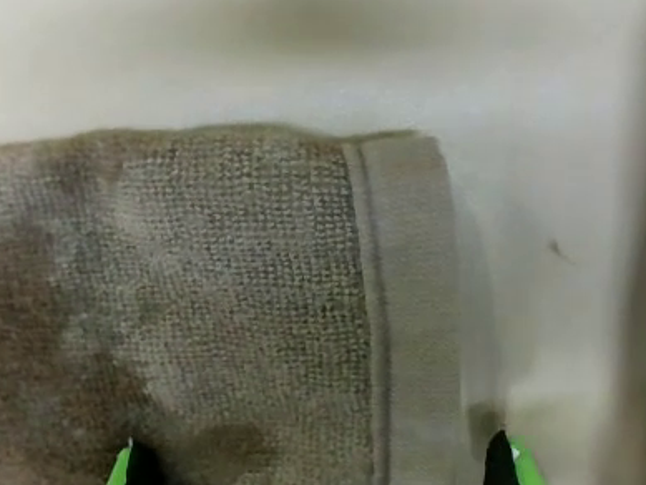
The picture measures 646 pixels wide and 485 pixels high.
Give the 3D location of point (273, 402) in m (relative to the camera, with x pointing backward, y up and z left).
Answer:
(-0.133, -0.036, 0.011)

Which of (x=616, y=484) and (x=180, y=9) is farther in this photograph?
(x=616, y=484)

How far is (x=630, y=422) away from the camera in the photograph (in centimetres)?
15.1

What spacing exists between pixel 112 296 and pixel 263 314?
0.03m

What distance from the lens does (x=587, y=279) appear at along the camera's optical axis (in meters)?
0.14

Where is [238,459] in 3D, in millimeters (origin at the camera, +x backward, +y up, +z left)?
(-137, -51, 20)

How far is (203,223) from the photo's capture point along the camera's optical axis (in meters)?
0.12

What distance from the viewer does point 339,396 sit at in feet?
0.43

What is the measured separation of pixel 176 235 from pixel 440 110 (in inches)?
2.49

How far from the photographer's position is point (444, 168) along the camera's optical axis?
122 millimetres

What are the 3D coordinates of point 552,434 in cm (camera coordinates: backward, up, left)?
(-15.1, -5.1, -6.3)

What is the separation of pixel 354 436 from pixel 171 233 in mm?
60

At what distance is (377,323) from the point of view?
0.409ft

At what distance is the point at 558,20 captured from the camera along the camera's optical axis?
0.13 metres

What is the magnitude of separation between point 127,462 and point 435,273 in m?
0.08

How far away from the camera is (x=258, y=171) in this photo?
120mm

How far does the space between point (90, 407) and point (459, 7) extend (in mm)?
126

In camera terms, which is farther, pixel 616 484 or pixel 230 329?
pixel 616 484

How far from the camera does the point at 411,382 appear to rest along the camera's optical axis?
128mm

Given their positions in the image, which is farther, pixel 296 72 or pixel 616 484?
pixel 616 484

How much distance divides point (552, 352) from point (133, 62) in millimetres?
122
